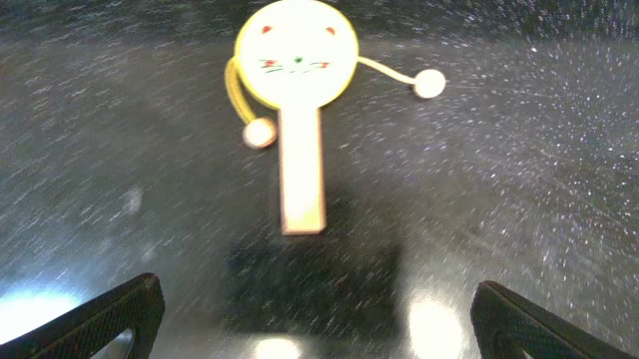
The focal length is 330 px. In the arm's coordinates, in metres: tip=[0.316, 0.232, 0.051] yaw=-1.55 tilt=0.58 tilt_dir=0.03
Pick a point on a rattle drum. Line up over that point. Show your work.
Rattle drum: at (303, 130)
Going straight down, the gripper lands at: (319, 261)
Error right in the image ≈ -0.008 m
Error up in the image ≈ 0.054 m
Image right, in the arm's axes = (cos(yaw), sin(yaw)) = (cos(-1.55), sin(-1.55)) = (0.021, -1.000)
Image up, in the arm's axes = (-sin(yaw), cos(yaw)) = (1.000, 0.021)
Move = error right × image right + error up × image up = -0.008 × (0.021, -1.000) + 0.054 × (1.000, 0.021) = (0.054, 0.009) m
Target = tip + move = (0.316, 0.232) + (0.054, 0.009) = (0.370, 0.241) m
Distance to move = √(0.054² + 0.009²) = 0.055 m
Lined up to begin with (within 0.02 m)? 0.055 ≥ 0.02, so no
